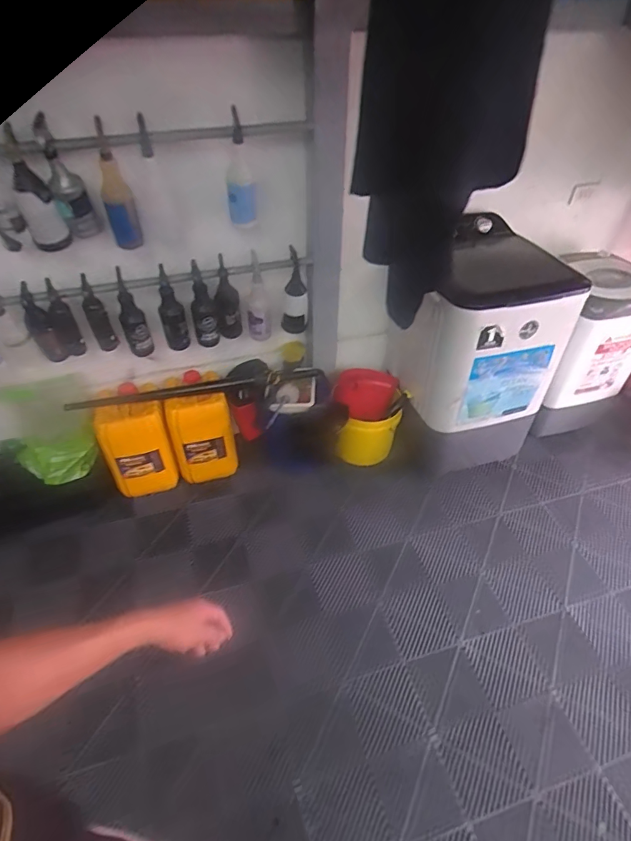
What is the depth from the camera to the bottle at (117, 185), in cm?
131.9
